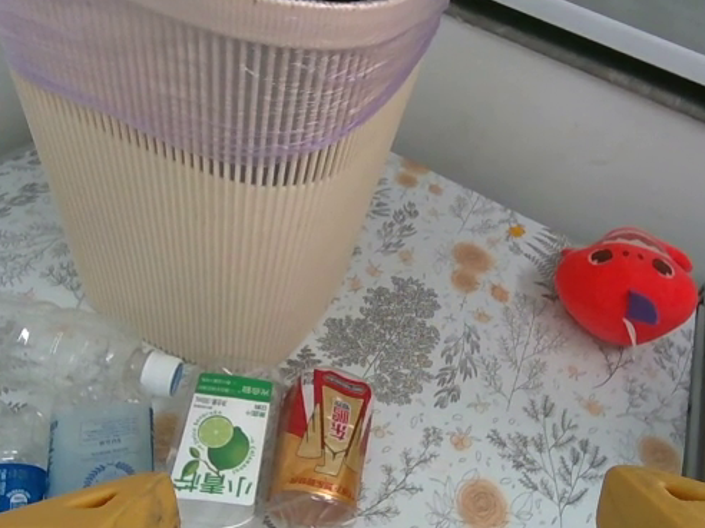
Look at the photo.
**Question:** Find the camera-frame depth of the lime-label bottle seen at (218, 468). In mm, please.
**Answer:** 353

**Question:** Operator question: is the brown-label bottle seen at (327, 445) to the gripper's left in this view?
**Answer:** Yes

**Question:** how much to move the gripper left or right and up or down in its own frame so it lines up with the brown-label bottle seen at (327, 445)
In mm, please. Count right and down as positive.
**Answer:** [-36, 175]

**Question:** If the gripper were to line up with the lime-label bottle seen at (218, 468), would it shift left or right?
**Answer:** left

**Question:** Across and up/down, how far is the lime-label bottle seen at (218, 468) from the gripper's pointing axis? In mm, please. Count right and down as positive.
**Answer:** [-103, 182]

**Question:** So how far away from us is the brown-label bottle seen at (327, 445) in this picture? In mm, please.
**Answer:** 361

